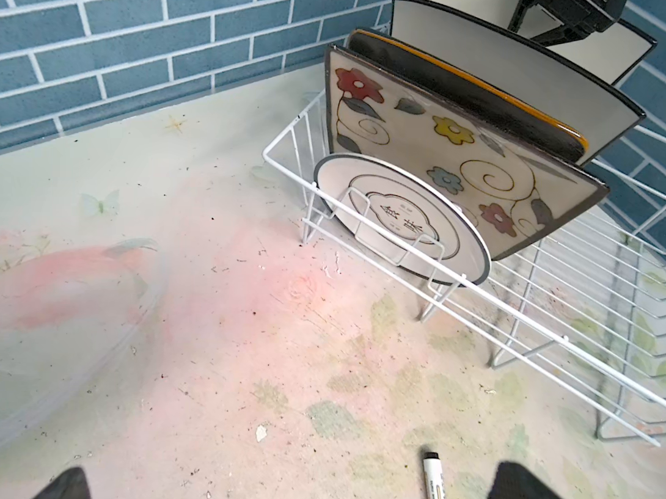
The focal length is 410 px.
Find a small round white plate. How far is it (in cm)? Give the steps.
Pixel: (396, 200)
Edge pixels: (318, 163), (487, 274)
Apparent size = sqrt((487 - 318)^2 + (274 - 163)^2) = 202 px
True size ≈ 17.1 cm
Distance from the camera = focal length * true size / apparent size = 410 * 17.1 / 202 = 34.7 cm
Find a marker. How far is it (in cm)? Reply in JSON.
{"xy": [433, 469], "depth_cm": 35.1}
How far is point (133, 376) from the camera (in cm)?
37.1
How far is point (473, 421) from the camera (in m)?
0.390
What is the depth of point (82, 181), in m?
0.474
